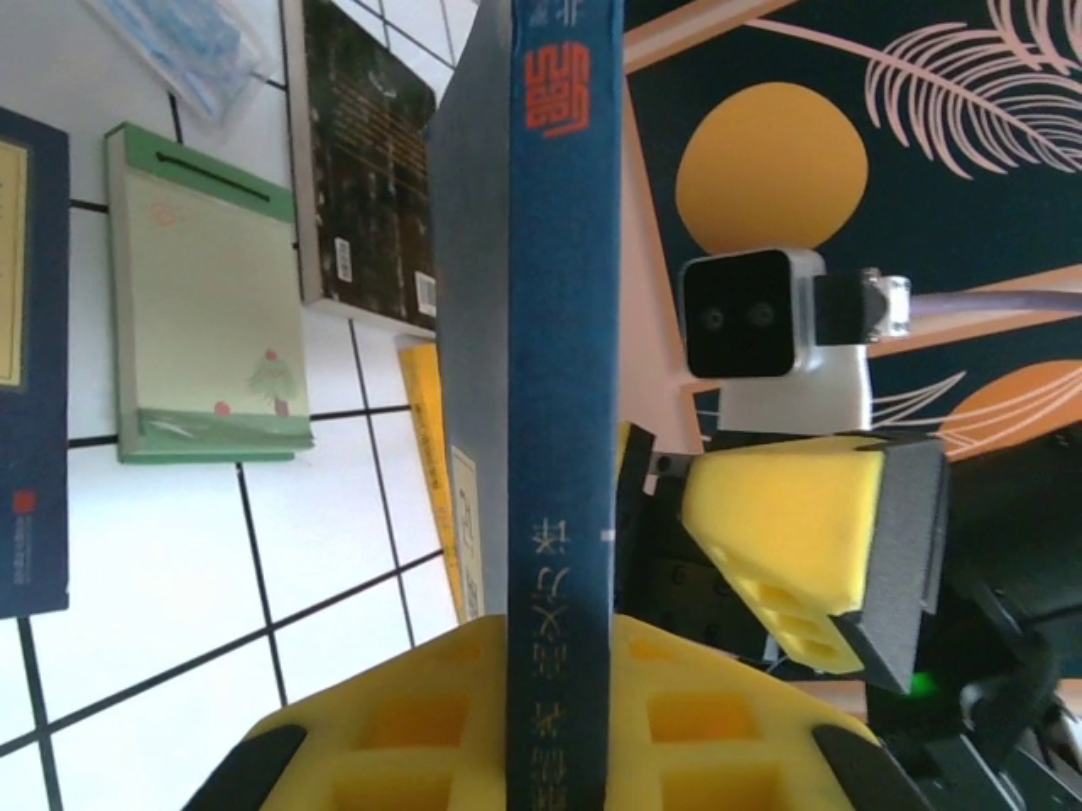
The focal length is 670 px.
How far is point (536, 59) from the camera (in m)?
0.05
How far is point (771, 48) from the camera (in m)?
0.65
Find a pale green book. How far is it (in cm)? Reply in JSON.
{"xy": [205, 261], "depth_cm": 31.1}
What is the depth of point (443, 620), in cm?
44.0
